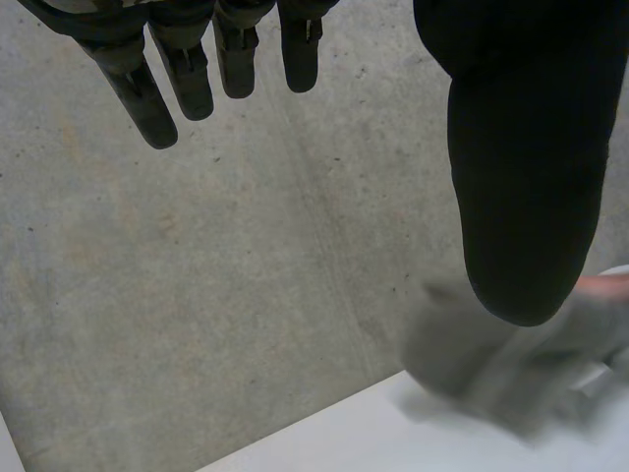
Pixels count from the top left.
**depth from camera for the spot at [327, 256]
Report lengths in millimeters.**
718 mm.

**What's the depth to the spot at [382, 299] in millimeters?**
743 mm.

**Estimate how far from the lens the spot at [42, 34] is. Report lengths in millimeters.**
604 mm.

